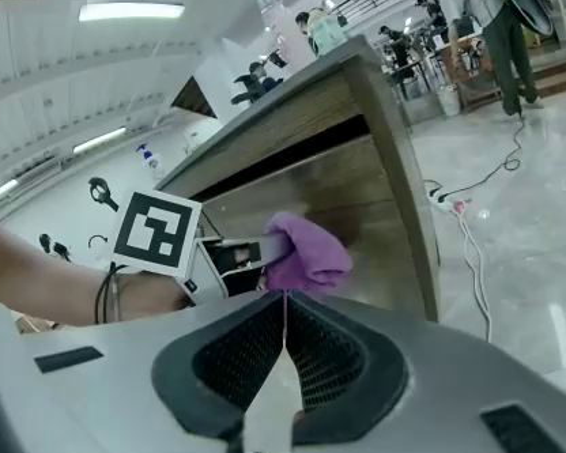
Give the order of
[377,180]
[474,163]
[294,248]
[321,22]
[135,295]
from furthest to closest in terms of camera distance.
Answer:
[474,163] > [321,22] > [294,248] > [377,180] > [135,295]

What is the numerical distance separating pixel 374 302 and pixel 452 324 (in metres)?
0.428

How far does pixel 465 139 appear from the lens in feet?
3.964

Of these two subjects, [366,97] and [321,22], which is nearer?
[366,97]

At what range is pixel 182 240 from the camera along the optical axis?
154 millimetres

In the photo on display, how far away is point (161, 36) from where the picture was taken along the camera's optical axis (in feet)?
6.221

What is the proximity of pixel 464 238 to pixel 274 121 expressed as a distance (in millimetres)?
918

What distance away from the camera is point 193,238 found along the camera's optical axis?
15.8 cm

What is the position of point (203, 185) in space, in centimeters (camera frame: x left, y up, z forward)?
(14.8, 7.3, 36.1)

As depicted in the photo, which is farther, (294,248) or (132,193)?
(294,248)

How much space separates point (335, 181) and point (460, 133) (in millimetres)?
1949

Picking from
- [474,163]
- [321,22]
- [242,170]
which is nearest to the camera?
[242,170]

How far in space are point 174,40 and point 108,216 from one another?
398.5cm

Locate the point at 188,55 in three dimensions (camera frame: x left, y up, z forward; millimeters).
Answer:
(1605, 2763, 2489)

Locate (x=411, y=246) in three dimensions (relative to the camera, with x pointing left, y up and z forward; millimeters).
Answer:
(-163, -31, 240)

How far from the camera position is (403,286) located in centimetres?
29.2

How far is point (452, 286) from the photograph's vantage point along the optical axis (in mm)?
602

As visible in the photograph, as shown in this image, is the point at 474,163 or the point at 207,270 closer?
the point at 207,270

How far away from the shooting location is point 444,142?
53.81 inches

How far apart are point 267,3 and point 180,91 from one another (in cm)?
492.2

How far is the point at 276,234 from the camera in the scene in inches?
9.22

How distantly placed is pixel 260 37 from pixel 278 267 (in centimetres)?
378.4

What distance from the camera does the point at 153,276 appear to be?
6.54 inches
